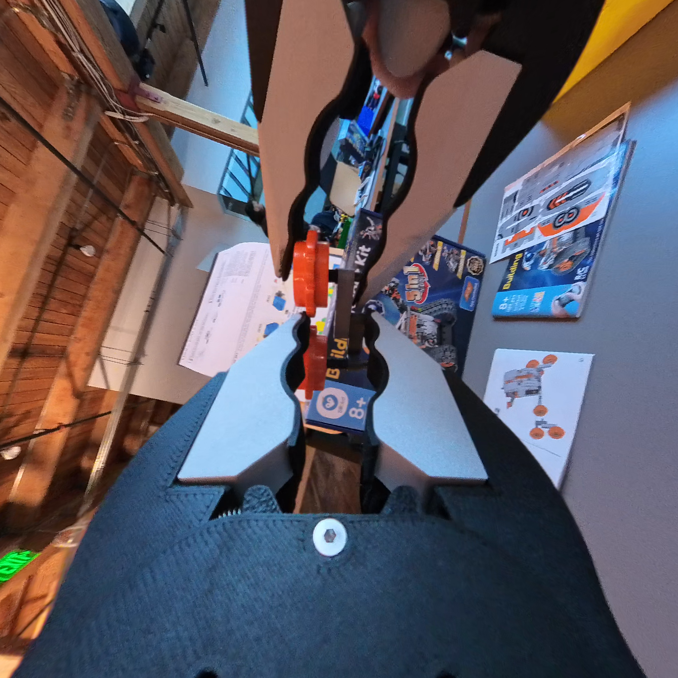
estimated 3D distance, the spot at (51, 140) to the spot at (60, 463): 4.0 m.
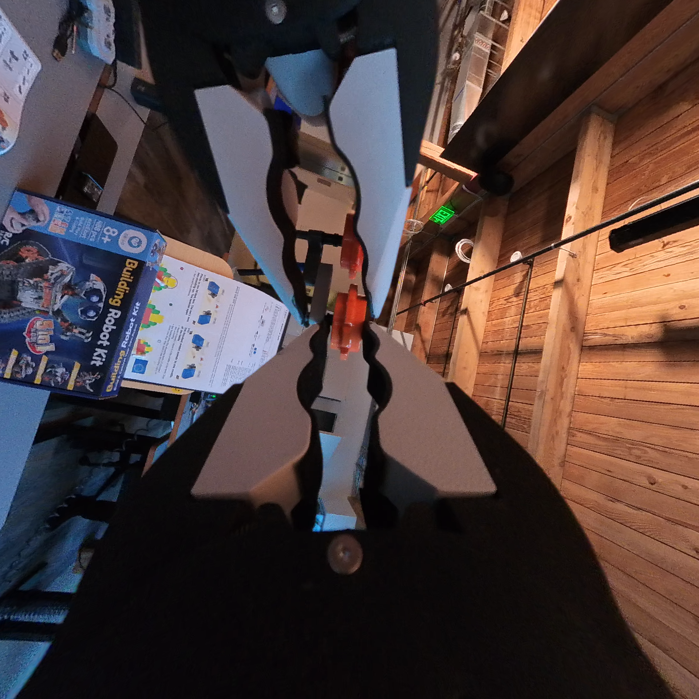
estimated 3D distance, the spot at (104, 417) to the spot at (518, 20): 6.7 m.
